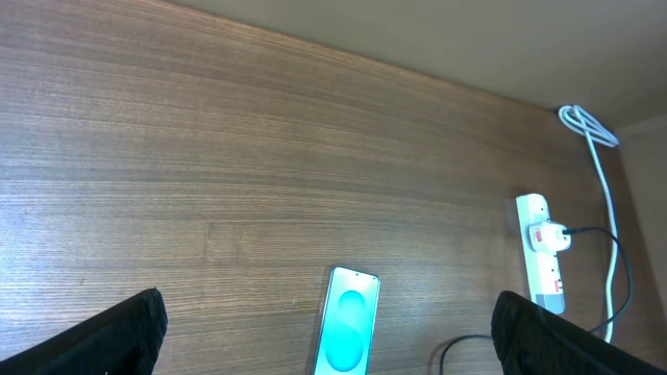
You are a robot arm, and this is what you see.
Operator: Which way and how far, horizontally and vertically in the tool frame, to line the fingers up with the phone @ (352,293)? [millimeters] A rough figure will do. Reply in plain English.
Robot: To line the gripper up with the phone @ (352,293) in its own frame, it should move 24 mm right and 235 mm down.
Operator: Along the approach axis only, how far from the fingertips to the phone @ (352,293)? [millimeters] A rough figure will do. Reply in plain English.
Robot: Along the tool axis, the phone @ (352,293) sits beyond the tool tip by 255 mm.
